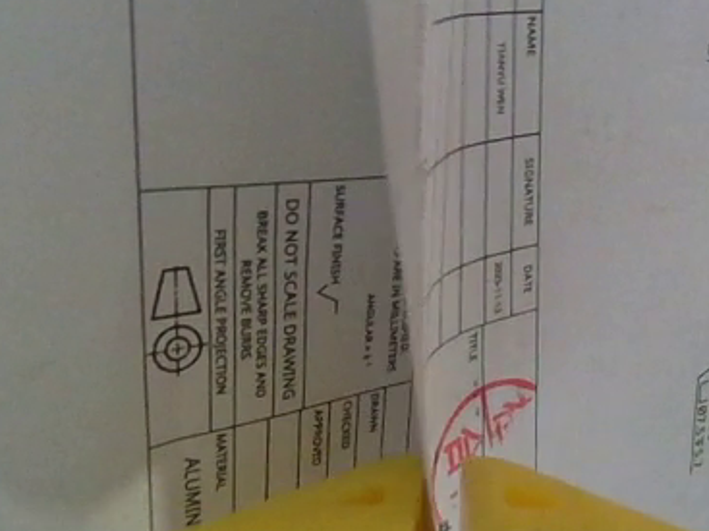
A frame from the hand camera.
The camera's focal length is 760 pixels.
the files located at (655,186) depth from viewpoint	0.108 metres
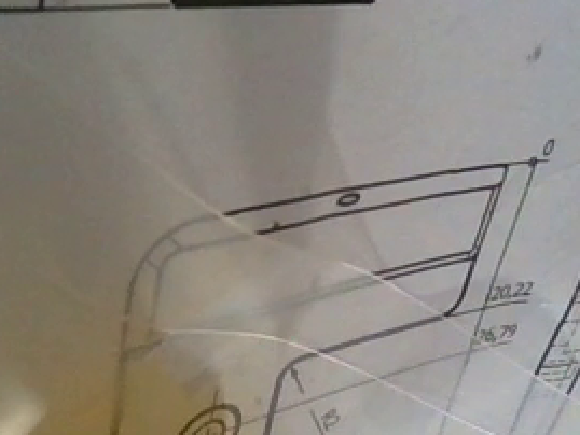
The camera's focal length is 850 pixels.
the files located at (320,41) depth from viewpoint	0.071 metres
